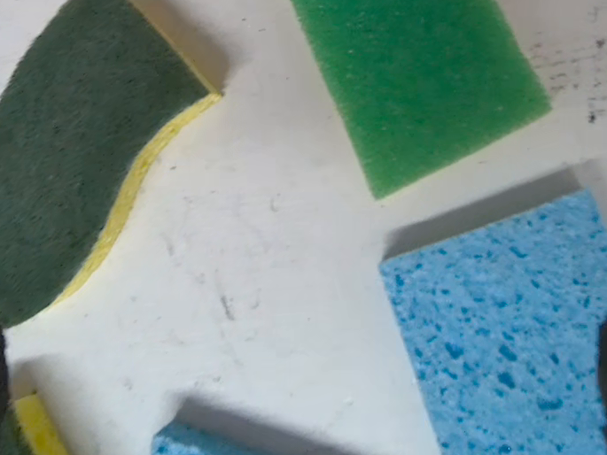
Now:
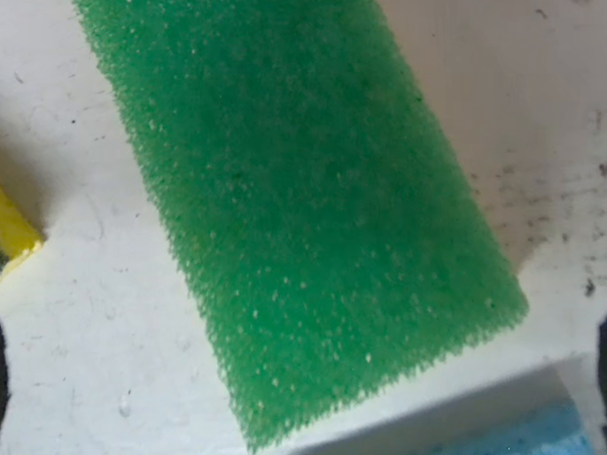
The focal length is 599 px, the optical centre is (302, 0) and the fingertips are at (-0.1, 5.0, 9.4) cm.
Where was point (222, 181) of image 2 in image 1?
[357, 34]
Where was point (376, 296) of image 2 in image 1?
[456, 100]
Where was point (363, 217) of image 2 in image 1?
[448, 53]
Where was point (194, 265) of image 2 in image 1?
[336, 85]
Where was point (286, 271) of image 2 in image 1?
[398, 87]
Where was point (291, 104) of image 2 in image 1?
out of view
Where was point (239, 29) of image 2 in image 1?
out of view
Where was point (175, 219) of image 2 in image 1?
[325, 58]
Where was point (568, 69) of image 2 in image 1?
out of view
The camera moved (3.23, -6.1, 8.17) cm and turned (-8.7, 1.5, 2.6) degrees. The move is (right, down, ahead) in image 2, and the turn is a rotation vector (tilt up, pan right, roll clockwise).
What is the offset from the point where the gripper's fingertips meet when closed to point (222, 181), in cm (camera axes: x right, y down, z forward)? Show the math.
In image 1: (357, 34)
Lens distortion: small
Without the rotation = (357, 34) rotated by (8.7, -1.5, -2.6) degrees = (341, -59)
Shift in y = -59 - 181 = -240 px
Pixels from centre = -59 - 0 = -59 px
Depth = (focal length × move down - pixels from centre × move ahead) / shift = (599 × (-6.1) - (-59) × 8.17) / (-240) = (-3653.9 - (-482.03)) / (-240) = -3171.87 / (-240) = 13.2 cm
Right of the camera ≈ -1.7 cm
Down from the camera ≈ 3.7 cm
Offset = (right, down, depth) - fingertips = (-1.7, 3.7, 13.2) - (-0.1, 5.0, 9.4) = (-1.6, -1.3, 3.8) cm
Between the fingers? no
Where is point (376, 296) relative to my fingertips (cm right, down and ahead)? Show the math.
In image 1: (456, 100)
Lens distortion: small
Without the rotation = (456, 100) rotated by (8.7, -1.5, -2.6) degrees = (440, 1)
Shift in y = 1 - 296 = -295 px
Pixels from centre = 1 - 0 = 1 px
Depth = (focal length × move down - pixels from centre × move ahead) / shift = (599 × (-6.1) - 1 × 8.17) / (-295) = (-3653.9 - 8.17) / (-295) = -3662.07 / (-295) = 12.4 cm
Right of the camera ≈ 1.5 cm
Down from the camera ≈ 5.7 cm
Offset = (right, down, depth) - fingertips = (1.5, 5.7, 12.4) - (-0.1, 5.0, 9.4) = (1.6, 0.7, 3.0) cm
Between the fingers? no
